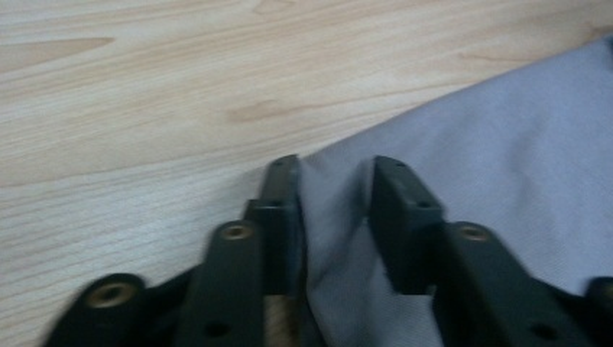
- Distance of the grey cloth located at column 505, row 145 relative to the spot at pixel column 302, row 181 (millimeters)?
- Approx. 79 millimeters
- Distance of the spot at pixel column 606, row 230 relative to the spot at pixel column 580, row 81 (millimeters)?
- Approx. 83 millimeters
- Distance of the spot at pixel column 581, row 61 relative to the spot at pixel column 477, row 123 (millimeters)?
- Approx. 88 millimeters
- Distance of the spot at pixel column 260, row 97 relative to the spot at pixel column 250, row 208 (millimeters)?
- Approx. 65 millimeters
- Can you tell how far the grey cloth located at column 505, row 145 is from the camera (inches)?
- Approx. 4.6 inches
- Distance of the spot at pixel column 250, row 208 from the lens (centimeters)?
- Approx. 7.5 centimeters
